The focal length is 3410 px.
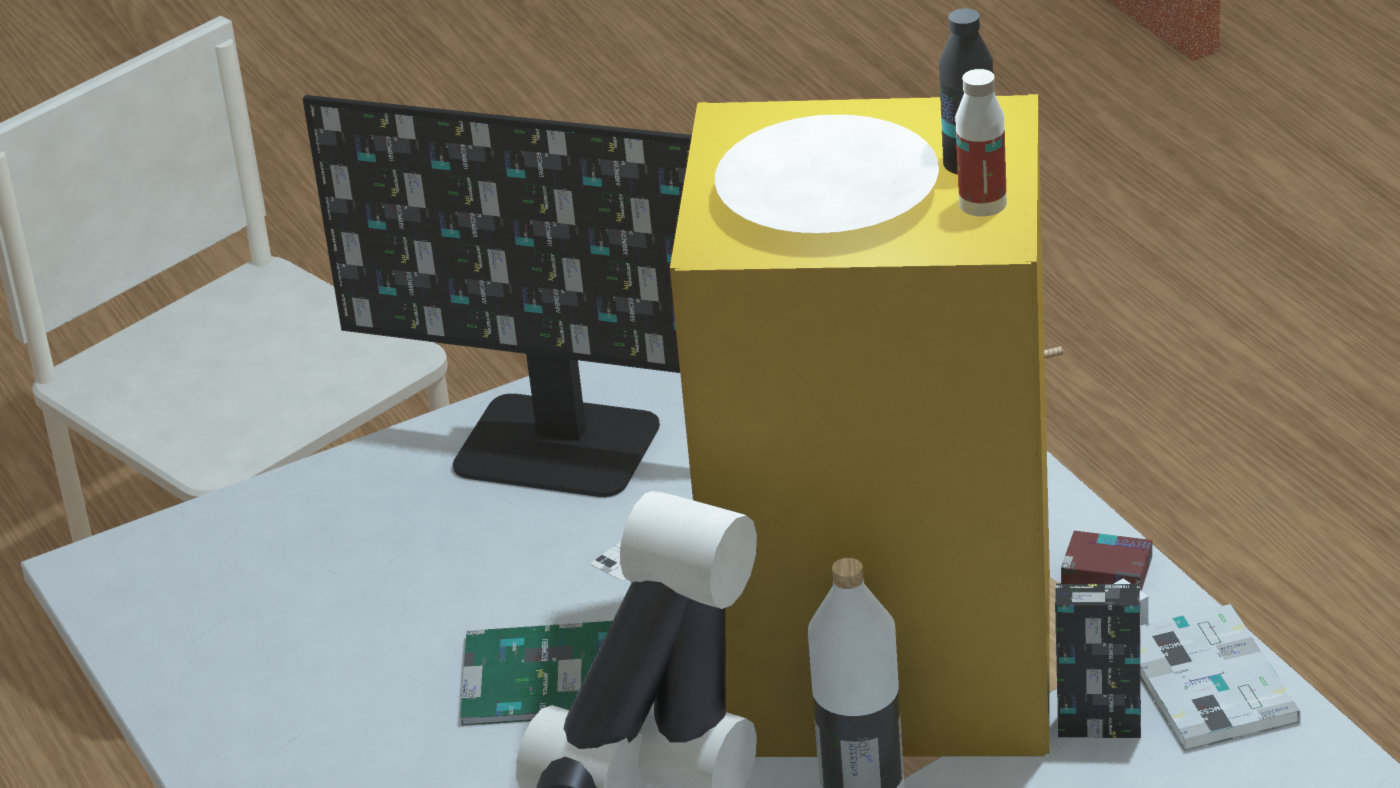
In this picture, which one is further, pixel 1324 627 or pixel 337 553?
pixel 1324 627

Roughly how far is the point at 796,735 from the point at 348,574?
63.0 centimetres

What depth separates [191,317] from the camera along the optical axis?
4804 mm

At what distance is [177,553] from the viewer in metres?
4.01

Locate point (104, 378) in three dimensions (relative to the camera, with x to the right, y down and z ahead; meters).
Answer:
(-0.819, -0.021, 4.696)

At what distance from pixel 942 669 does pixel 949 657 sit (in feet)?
0.06

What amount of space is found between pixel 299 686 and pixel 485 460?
43.4cm

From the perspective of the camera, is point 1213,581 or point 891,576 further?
point 1213,581

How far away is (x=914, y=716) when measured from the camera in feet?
11.75

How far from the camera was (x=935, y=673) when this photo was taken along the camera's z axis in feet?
11.63

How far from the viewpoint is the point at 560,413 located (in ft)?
13.44

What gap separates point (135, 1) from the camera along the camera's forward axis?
657.8 cm

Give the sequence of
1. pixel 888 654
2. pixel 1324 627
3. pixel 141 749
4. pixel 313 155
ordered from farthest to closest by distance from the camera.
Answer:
1. pixel 1324 627
2. pixel 313 155
3. pixel 141 749
4. pixel 888 654

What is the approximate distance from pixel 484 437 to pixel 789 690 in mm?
711

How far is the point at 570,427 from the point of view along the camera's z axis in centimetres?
410.5

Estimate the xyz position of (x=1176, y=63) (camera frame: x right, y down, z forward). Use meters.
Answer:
(0.848, -0.588, 6.077)

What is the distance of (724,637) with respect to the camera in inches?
133.18
